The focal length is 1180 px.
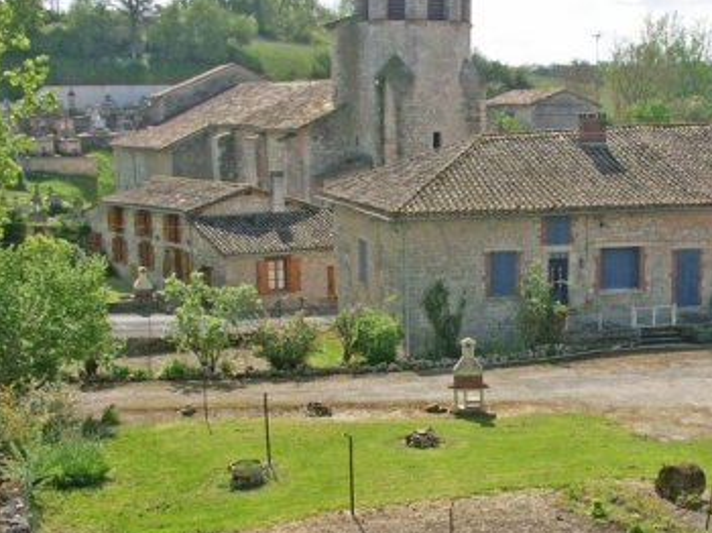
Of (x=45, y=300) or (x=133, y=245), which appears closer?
(x=45, y=300)

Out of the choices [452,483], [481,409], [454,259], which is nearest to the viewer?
[452,483]

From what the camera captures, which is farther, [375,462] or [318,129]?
[318,129]

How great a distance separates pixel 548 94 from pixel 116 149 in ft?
83.1

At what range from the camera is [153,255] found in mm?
46282

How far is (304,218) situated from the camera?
140 feet

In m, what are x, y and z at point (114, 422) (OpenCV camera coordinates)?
(-4.72, 3.08, 23.68)

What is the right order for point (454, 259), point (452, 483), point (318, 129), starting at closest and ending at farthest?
1. point (452, 483)
2. point (454, 259)
3. point (318, 129)

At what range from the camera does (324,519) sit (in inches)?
652

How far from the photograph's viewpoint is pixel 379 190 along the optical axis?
32449 millimetres

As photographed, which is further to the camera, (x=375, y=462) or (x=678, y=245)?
(x=678, y=245)

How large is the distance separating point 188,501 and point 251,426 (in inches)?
182

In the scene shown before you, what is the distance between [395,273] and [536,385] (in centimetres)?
590

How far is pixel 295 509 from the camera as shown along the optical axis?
56.9ft

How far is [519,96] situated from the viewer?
71.0 meters

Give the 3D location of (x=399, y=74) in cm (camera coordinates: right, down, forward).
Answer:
(159, -679, 4248)

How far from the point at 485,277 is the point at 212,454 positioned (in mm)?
11471

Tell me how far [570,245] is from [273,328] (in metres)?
8.16

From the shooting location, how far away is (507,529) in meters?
15.5

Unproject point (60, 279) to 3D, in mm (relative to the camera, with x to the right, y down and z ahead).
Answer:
(-5831, 291, 24198)

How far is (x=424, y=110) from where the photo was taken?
4270cm

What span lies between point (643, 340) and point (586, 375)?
393 centimetres

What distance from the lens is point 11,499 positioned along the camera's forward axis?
58.7ft
